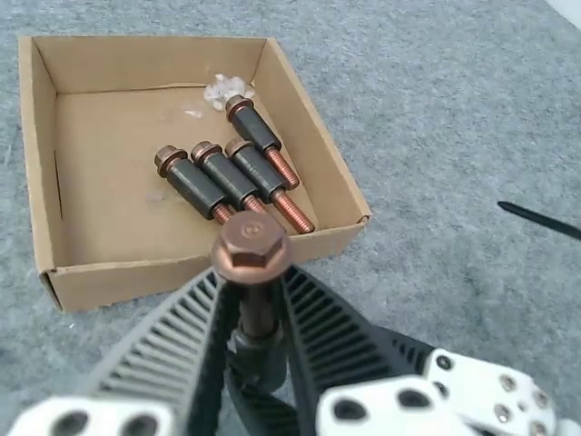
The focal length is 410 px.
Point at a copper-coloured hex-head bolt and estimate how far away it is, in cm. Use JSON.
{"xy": [251, 250], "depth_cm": 10.9}
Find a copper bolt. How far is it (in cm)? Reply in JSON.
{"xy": [283, 202], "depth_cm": 27.0}
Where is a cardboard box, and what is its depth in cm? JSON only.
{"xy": [105, 100], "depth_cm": 30.0}
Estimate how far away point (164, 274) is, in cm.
21.1
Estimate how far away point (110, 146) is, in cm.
28.0
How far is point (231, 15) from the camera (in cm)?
38.9
